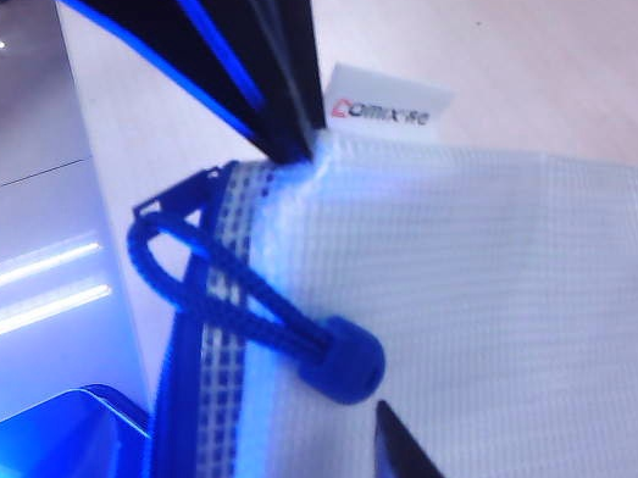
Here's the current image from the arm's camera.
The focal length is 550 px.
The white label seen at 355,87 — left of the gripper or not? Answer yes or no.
No
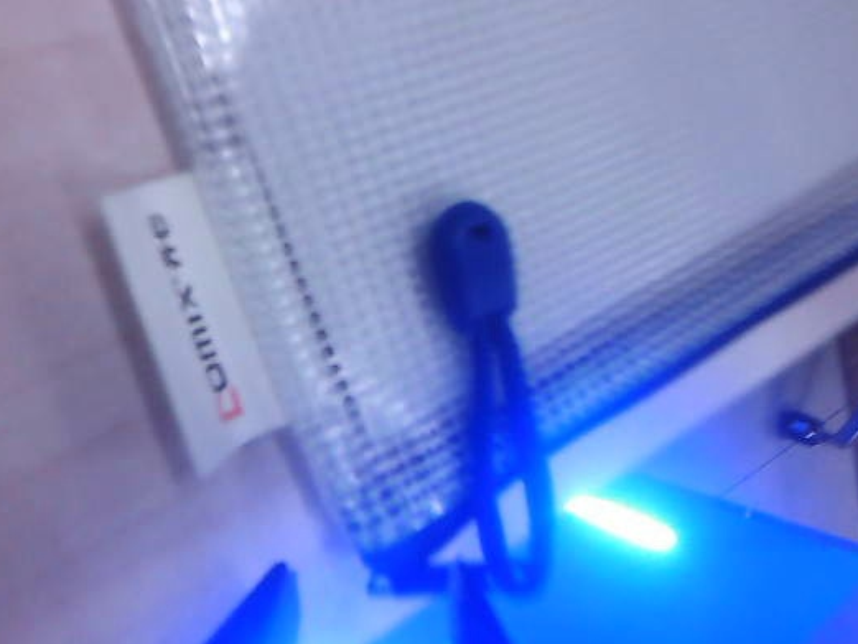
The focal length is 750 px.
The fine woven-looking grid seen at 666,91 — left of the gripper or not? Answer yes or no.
No
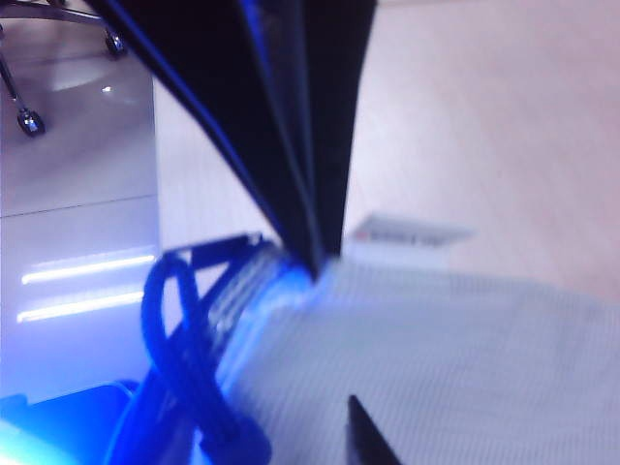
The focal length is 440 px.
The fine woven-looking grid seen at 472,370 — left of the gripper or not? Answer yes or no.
No
